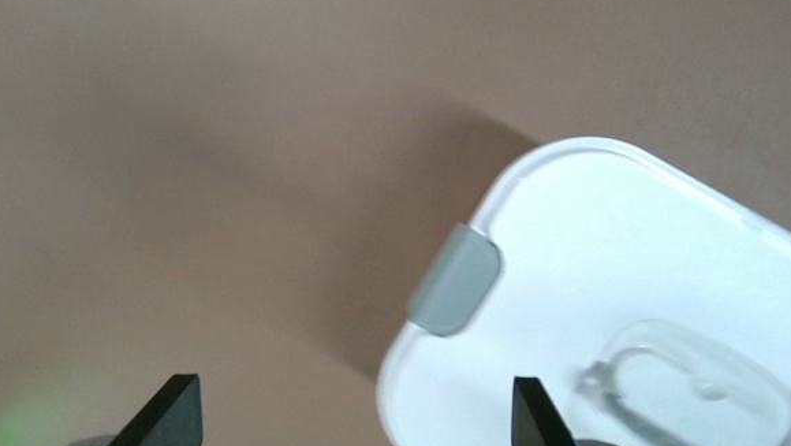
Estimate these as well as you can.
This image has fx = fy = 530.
Suppose you drive the end effector forward by 70 mm. Would you still come up short of the lid? Yes or no?
Yes.
does the gripper need to shift right to line up with the lid
Yes or no?
Yes.
